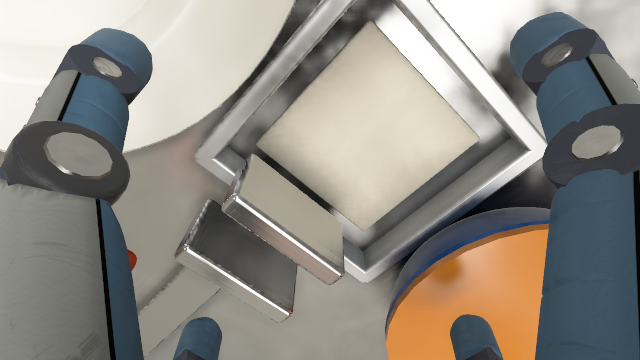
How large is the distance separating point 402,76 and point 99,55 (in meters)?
0.138

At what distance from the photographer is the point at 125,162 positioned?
69 millimetres

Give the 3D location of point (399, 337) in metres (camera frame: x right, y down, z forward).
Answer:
(0.045, 0.090, 0.208)

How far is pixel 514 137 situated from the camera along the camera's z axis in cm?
18.8

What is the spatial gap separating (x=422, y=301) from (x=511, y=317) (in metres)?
0.047

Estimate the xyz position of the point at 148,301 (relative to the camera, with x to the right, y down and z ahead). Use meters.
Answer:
(-0.124, 0.088, 0.263)

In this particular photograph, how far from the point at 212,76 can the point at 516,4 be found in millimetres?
147

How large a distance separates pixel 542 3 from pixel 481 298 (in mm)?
146

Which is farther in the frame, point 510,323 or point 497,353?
point 510,323

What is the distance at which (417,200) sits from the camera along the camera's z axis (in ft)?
0.741

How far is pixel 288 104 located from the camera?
19.7 cm

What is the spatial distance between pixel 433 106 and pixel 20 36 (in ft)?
0.684

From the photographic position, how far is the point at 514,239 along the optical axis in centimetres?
17.3

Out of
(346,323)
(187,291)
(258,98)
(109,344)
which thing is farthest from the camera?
(346,323)

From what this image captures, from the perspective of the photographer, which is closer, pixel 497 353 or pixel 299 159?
pixel 497 353

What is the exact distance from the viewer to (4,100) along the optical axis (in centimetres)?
18.2

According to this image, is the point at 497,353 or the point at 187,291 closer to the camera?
the point at 497,353

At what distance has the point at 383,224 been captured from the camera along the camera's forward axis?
235 millimetres

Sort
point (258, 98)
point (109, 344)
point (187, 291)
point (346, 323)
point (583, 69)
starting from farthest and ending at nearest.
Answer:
point (346, 323), point (187, 291), point (258, 98), point (583, 69), point (109, 344)

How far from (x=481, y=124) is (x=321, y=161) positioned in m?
0.091

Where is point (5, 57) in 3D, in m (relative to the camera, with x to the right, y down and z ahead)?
(-0.153, -0.060, 0.178)

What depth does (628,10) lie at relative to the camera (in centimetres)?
17.2

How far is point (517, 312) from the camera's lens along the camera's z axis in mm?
190
